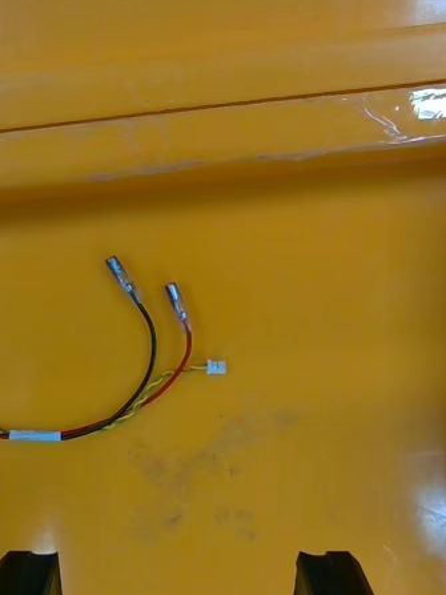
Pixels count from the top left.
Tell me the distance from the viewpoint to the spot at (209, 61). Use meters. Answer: 0.151 m
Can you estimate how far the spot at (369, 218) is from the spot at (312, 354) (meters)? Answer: 0.064 m
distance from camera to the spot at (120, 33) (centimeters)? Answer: 20.6 cm
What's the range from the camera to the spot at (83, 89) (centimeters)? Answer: 14.9 cm
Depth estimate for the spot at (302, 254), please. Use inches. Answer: 9.0 in
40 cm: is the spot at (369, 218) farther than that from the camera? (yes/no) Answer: No
